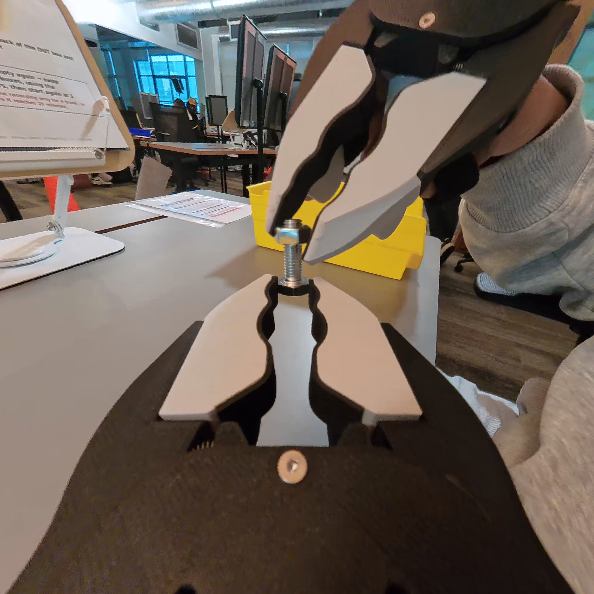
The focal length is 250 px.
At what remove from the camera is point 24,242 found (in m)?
0.399

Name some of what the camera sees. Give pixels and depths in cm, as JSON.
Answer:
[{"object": "laminated sheet", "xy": [196, 205], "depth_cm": 67.1}, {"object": "silver nut", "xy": [289, 235], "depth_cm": 11.7}, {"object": "grey table", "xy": [128, 305], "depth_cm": 29.2}, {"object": "silver bolt", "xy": [293, 262], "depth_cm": 12.3}, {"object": "yellow bin", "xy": [369, 254], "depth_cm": 38.9}]

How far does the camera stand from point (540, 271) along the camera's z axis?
220mm

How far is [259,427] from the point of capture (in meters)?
0.182

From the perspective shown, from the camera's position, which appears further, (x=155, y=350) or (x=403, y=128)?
(x=155, y=350)

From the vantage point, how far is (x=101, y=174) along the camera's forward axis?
3676mm

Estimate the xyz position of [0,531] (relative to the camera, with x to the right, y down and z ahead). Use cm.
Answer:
(-15.3, 12.1, 12.9)

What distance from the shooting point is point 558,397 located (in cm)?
18.0

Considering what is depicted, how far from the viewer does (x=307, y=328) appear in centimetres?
28.4

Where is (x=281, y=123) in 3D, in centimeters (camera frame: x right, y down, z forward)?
(-8.5, -96.6, 138.8)

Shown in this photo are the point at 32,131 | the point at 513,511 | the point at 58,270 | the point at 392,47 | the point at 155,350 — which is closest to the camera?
the point at 513,511

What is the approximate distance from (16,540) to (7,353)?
6.57 inches

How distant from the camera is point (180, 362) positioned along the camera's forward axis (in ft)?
0.256

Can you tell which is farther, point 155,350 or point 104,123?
point 104,123

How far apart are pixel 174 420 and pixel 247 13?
6.920 meters

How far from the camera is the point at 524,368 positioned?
1262 millimetres

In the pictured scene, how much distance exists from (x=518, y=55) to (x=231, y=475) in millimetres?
156
